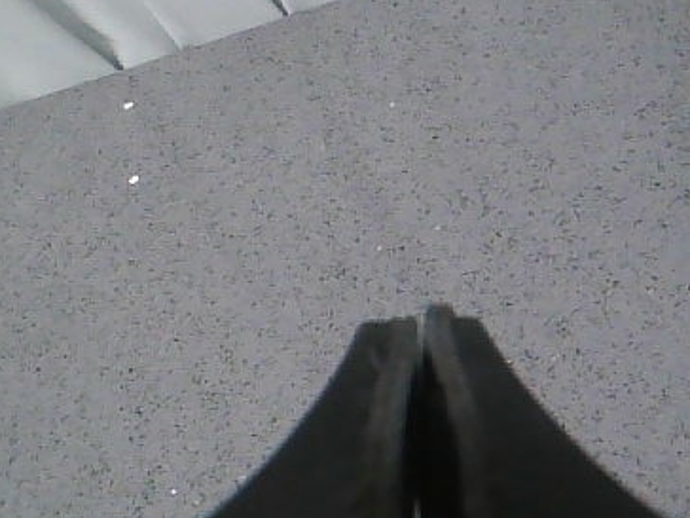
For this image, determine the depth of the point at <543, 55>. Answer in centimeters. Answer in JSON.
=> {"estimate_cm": 55.3}
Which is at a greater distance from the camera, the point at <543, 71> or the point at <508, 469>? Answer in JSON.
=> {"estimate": "point at <543, 71>"}
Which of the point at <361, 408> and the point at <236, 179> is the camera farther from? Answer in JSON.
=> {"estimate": "point at <236, 179>"}
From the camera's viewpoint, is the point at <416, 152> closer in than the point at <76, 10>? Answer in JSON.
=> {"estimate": true}
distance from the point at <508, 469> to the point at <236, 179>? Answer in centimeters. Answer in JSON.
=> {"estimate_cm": 53.6}
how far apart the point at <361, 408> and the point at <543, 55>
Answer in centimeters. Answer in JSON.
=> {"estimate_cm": 49.6}
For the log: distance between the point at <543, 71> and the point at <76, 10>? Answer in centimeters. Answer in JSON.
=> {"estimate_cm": 34.1}
